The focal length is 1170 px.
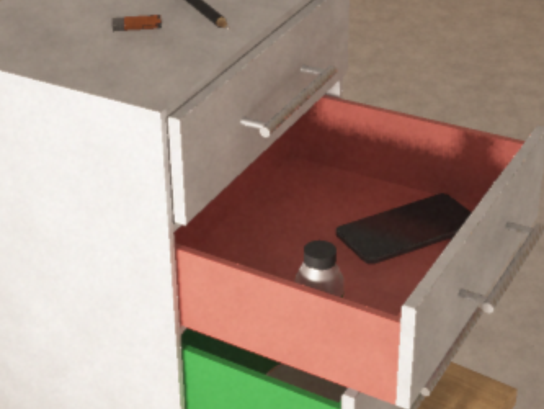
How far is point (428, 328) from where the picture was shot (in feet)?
3.532

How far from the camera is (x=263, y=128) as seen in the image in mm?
1140

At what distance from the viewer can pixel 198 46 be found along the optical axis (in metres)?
1.150

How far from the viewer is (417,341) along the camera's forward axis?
1055 millimetres

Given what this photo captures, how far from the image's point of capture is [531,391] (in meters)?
2.642

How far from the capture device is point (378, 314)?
41.50 inches

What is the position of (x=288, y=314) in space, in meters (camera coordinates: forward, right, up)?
(1.107, 0.015, -0.103)

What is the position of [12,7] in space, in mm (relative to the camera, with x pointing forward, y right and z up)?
(1242, -281, 214)

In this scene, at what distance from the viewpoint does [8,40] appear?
3.847 feet

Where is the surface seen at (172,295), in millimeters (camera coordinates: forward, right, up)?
(1151, -98, -89)

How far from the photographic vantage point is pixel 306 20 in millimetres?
1232

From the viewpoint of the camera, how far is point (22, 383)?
1.361 metres
